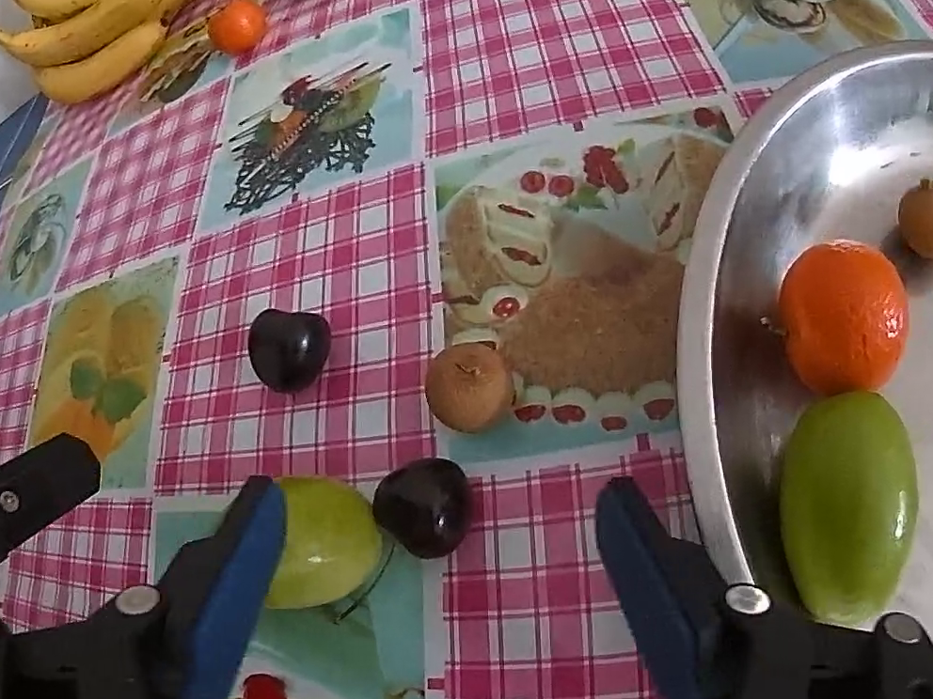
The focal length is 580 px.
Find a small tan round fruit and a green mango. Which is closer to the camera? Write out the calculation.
Small tan round fruit: at (466, 385), depth: about 15.5 cm
Green mango: at (848, 495), depth: about 10.0 cm
Compare the depths: 10.0 < 15.5
Answer: green mango
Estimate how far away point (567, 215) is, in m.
0.190
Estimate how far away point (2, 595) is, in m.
0.222
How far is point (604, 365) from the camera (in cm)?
16.6
